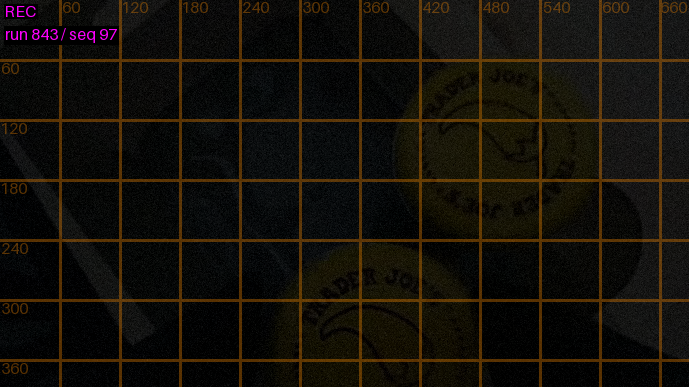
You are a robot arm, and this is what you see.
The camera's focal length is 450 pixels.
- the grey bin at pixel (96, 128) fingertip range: 198 mm
